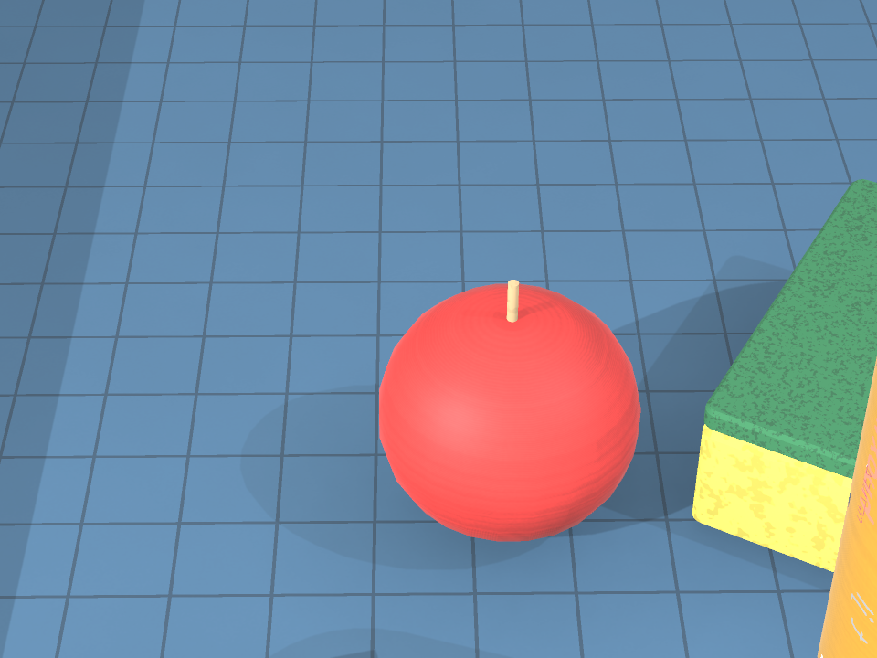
For this image, determine the depth of the spot at pixel (716, 368). Roughly is fine. Don't use digits. Fifty centimetres.
For this image, determine the depth of the spot at pixel (855, 126). Roughly is fine. Don't use digits. Fifty-nine centimetres.
For this image, determine the depth of the spot at pixel (708, 317). Roughly is fine. Don't use digits. Fifty-one centimetres.
For this image, determine the depth of the spot at pixel (765, 439). Roughly is fine. Don't use digits. Forty-two centimetres.
For this image, determine the depth of the spot at pixel (763, 210). Roughly is fine. Don't use digits. Fifty-five centimetres.
For this image, determine the depth of the spot at pixel (506, 240). Roughly is fine. Don't use digits. Fifty-four centimetres.
Work out how far the spot at pixel (142, 425) is from the camera's viewpoint. Roughly is fine. Don't use digits. Forty-eight centimetres.
